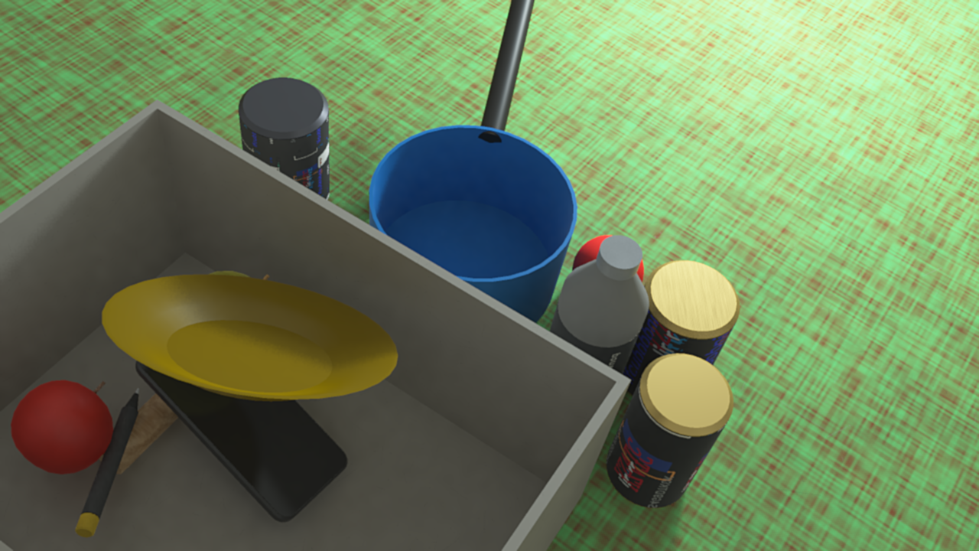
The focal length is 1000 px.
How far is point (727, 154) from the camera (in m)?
1.020
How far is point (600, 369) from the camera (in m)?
0.637
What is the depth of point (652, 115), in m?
1.044
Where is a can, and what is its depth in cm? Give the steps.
Location: (684, 316)
Opposite edges: (643, 323), (724, 343)
Size in the image = sqrt((724 - 643)^2 + (343 - 323)^2) = 83 px
Actual size: about 6.2 cm
Distance = focal length * actual size / size in the image = 1000 * 6.2 / 83 = 74.7 cm
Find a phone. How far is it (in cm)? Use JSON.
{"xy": [257, 442], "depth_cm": 72.3}
